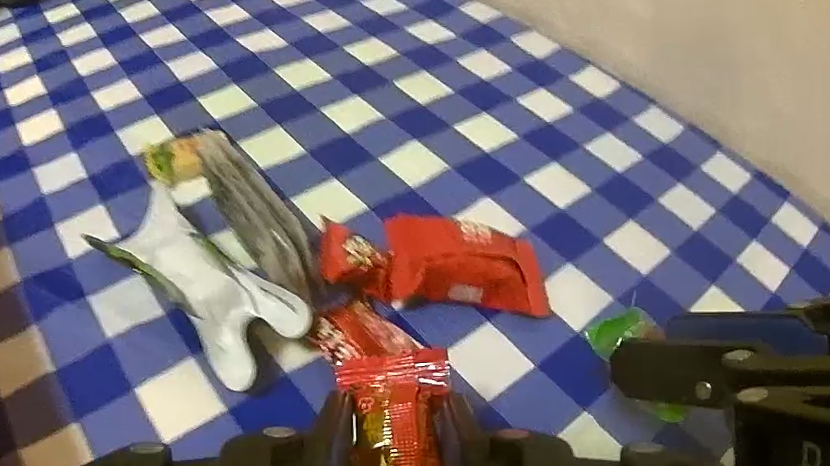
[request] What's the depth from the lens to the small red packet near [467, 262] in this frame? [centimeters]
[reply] about 25.0 cm
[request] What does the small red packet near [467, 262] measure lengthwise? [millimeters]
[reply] about 68 mm
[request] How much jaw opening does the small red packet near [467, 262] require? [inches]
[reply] about 1.4 in
